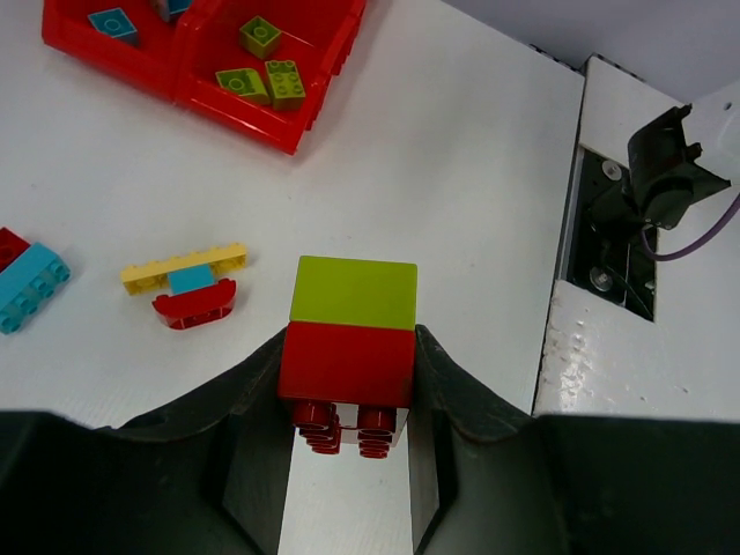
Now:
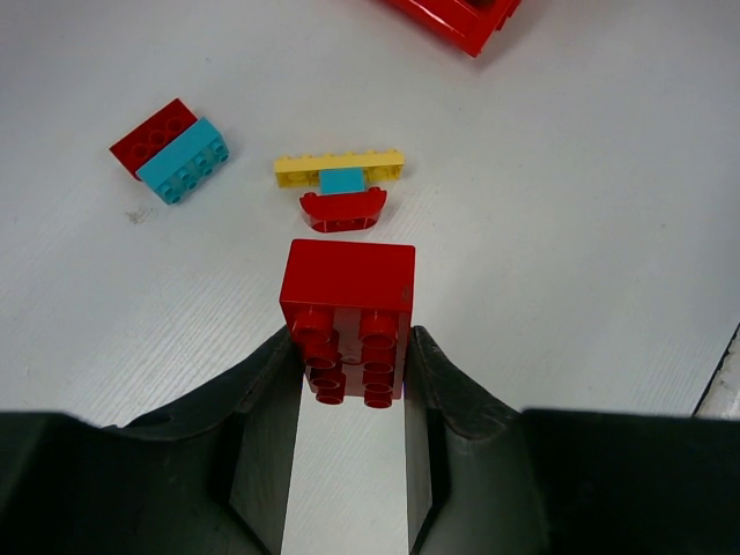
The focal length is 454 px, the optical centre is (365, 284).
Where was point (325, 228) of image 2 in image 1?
[183, 325]
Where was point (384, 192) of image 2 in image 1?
[233, 282]
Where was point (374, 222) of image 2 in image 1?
[229, 310]
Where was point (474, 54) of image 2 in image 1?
[291, 153]
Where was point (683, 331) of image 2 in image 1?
[508, 345]
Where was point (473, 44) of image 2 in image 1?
[288, 145]
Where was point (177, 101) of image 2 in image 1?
[4, 229]
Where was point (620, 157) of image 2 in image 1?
[427, 218]
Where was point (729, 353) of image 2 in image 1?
[544, 355]
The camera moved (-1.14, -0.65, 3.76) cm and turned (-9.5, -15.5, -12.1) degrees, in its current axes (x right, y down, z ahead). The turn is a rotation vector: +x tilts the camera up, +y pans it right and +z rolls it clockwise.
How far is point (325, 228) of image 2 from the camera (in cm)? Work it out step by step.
Same point in image 1: (183, 325)
Lens distortion: small
Without the rotation = (183, 325) rotated by (9.5, 15.5, 12.1) degrees = (317, 225)
Shift in x = 317 − 325 = -8 px, too small to triangulate
Estimated depth ≈ 33.8 cm
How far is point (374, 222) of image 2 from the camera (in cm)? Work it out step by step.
Same point in image 1: (229, 310)
Lens distortion: small
Without the rotation = (229, 310) rotated by (9.5, 15.5, 12.1) degrees = (360, 220)
Shift in x = 360 − 374 = -14 px
Pixels from centre = 360 − 365 = -5 px
Depth = (focal length × move right − pixels from centre × move ahead) ÷ shift = (454 × (-1.14) − (-5) × 3.76) ÷ (-14) = (-517.56 − (-18.8)) ÷ (-14) = -498.76 ÷ (-14) = 35.6 cm
